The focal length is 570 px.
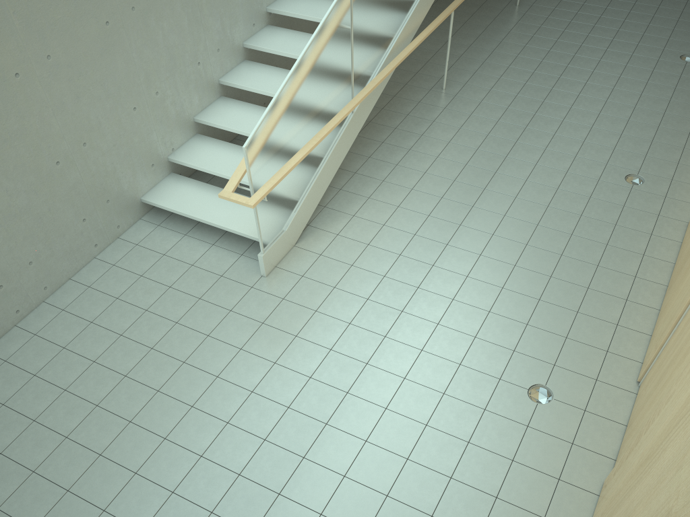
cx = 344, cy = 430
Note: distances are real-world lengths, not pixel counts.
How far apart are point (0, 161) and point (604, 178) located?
540 centimetres

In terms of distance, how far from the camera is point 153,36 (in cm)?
491

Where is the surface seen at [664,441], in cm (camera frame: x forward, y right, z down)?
(264, 147, 5)

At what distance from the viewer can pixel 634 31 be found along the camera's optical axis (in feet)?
25.0

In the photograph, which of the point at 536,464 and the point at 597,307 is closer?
the point at 536,464

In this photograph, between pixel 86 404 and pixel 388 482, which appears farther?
pixel 86 404

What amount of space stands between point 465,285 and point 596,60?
4.58 metres

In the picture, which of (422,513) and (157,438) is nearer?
(422,513)

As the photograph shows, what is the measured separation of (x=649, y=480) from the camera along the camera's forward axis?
2.60 meters

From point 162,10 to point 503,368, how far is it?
4208 millimetres

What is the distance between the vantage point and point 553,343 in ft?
14.9

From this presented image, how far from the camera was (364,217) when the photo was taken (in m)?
5.51

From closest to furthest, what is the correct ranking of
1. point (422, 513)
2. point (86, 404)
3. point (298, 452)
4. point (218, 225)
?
point (422, 513) → point (298, 452) → point (86, 404) → point (218, 225)

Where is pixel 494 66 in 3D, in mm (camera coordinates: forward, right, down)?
(7164, 1876, -4543)

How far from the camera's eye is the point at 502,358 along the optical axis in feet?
14.6

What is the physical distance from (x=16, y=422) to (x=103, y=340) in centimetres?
93

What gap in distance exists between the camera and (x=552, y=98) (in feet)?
22.0

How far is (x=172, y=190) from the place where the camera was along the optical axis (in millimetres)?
5544

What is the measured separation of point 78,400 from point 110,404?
0.26 meters

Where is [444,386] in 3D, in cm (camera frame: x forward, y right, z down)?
(432, 75, -33)

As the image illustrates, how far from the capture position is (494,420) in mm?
4133

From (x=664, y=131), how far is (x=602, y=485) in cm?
470

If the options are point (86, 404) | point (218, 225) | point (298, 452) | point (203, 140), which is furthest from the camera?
point (203, 140)
